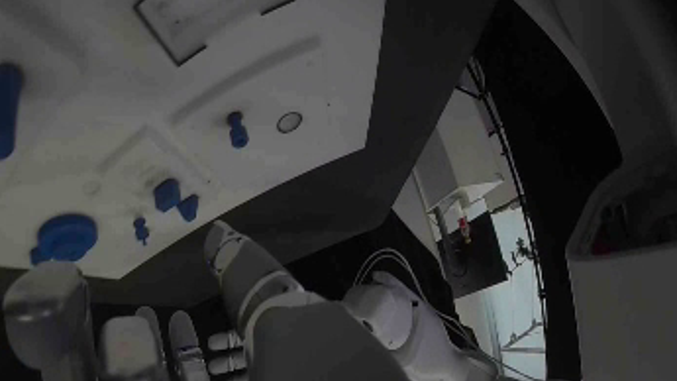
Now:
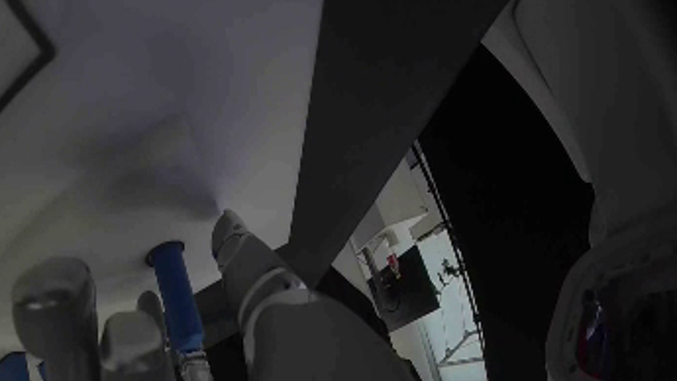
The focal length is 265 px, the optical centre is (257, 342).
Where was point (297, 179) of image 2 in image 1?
[373, 90]
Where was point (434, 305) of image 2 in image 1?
[503, 278]
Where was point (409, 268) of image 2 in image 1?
[479, 233]
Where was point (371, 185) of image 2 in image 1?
[429, 110]
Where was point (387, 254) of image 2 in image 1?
[458, 216]
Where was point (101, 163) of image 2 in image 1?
[277, 51]
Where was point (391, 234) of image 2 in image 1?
[463, 196]
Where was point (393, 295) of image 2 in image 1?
[461, 260]
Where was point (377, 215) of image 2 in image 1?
[450, 173]
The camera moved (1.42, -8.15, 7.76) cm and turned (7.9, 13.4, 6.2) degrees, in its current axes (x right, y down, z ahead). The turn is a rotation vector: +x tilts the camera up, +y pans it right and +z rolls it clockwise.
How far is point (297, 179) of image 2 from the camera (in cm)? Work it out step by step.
In image 1: (373, 90)
Lens distortion: too large to triangulate
Depth by eye ≈ 14.4 cm
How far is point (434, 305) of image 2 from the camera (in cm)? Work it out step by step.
In image 1: (503, 278)
Lens distortion: too large to triangulate
Depth by eye ≈ 140.6 cm
